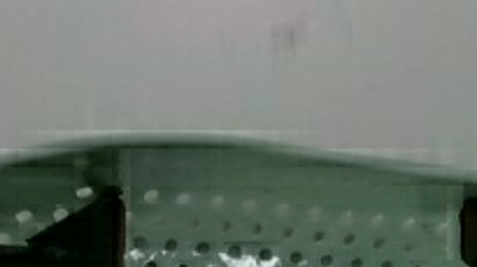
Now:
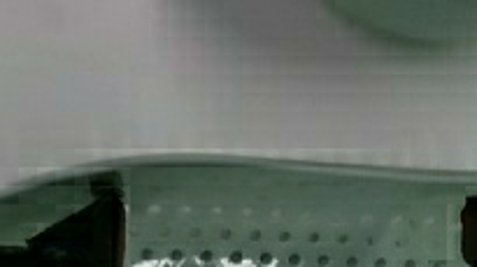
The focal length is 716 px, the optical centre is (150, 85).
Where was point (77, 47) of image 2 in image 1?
out of view
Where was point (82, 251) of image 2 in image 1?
on the gripper
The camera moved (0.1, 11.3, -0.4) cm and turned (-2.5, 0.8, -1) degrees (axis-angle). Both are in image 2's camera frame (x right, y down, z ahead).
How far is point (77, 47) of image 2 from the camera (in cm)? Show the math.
Same point in image 1: out of view, so can't triangulate
Depth ≈ 19.2 cm
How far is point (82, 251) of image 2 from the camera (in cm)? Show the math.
Same point in image 1: it moves with the camera, so can't triangulate
Depth ≈ 12.4 cm
